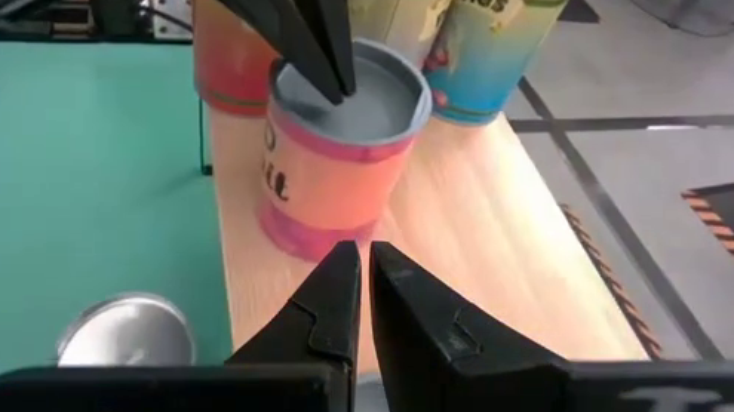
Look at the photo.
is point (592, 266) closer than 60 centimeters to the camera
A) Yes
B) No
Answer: A) Yes
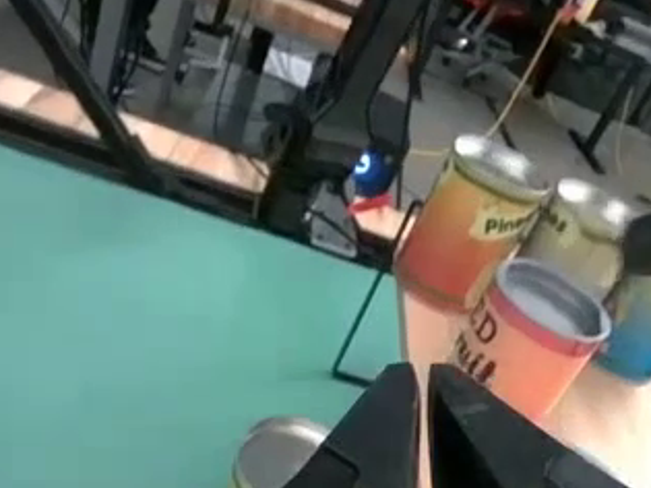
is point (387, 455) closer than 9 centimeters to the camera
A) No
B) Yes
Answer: B) Yes
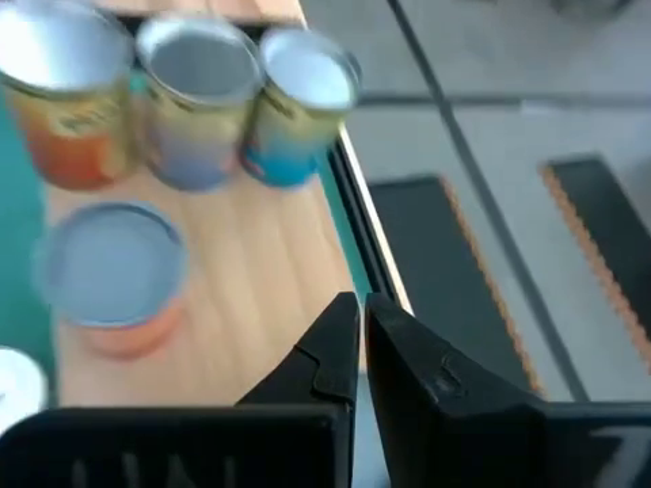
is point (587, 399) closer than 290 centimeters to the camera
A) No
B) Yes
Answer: B) Yes
